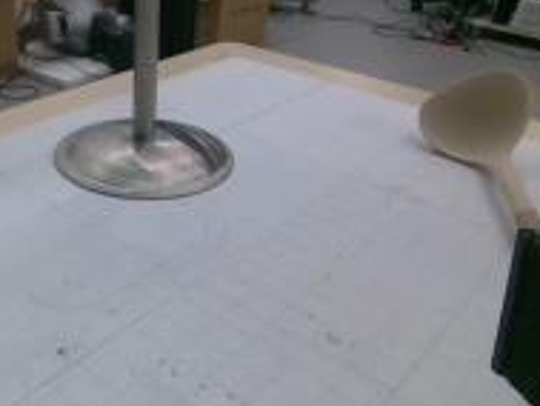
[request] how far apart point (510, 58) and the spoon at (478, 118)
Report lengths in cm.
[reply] 289.0 cm.
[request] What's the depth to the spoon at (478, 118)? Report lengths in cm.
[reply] 59.3 cm.
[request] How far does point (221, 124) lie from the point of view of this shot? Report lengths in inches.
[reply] 23.5 in.
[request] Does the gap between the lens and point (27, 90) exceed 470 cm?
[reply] No.
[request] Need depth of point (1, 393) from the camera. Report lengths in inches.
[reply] 10.7 in.
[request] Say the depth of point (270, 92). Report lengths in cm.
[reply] 68.9 cm.
